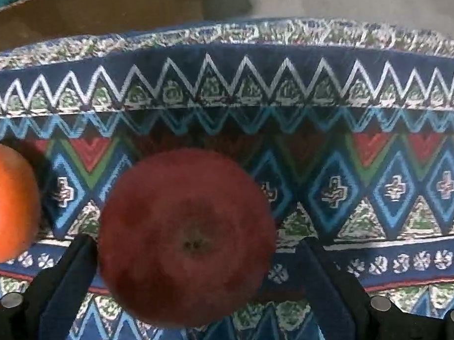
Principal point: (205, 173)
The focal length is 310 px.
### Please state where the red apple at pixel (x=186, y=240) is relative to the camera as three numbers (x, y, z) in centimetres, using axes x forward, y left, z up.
(9.2, 0.2, -2.4)

